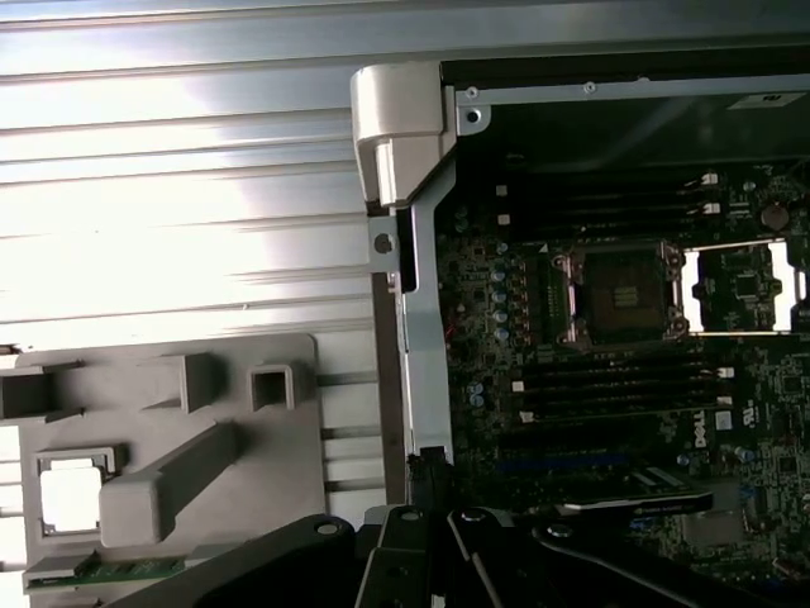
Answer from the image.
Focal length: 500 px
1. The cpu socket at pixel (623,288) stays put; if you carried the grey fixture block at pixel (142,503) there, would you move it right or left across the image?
right
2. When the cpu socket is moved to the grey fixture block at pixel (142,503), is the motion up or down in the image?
down
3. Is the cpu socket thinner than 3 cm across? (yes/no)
no
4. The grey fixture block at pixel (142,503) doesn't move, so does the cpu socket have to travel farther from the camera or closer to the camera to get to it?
closer
